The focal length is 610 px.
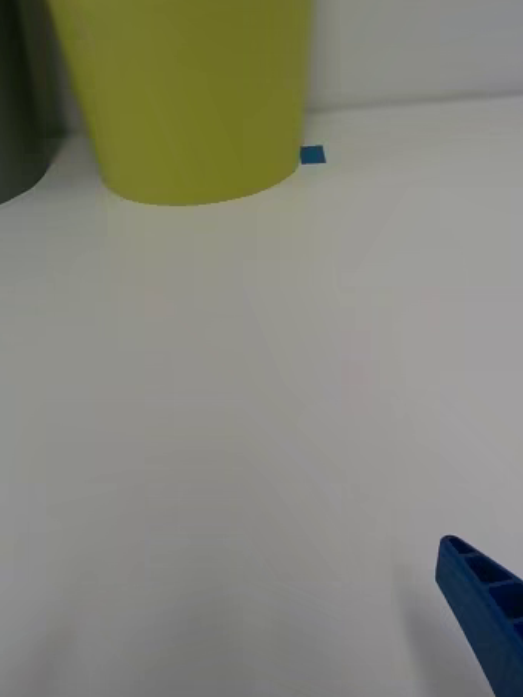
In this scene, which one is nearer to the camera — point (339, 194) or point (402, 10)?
point (339, 194)

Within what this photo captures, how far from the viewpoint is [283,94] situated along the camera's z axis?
0.418m

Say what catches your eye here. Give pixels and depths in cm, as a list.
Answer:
- light green bin (180,30): 36.0 cm

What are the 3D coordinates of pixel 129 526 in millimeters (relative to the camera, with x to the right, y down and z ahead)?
(-47, 64, 210)

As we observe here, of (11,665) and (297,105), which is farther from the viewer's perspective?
(297,105)

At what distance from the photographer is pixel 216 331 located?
0.306 metres

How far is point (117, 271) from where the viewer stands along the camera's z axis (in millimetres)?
361

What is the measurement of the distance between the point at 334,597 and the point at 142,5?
1.085ft

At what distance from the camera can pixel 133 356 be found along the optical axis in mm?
292

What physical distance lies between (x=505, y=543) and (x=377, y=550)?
42 millimetres

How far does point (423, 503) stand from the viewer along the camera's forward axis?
0.710 feet

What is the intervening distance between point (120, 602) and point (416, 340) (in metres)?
0.181

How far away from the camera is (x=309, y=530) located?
0.683 feet

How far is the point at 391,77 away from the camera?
1.858 feet

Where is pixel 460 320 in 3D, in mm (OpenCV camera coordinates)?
(97, -13, 306)

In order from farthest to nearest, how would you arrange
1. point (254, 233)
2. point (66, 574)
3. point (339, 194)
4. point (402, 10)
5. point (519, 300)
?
1. point (402, 10)
2. point (339, 194)
3. point (254, 233)
4. point (519, 300)
5. point (66, 574)

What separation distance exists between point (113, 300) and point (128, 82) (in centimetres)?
14.7

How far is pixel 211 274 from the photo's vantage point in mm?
352
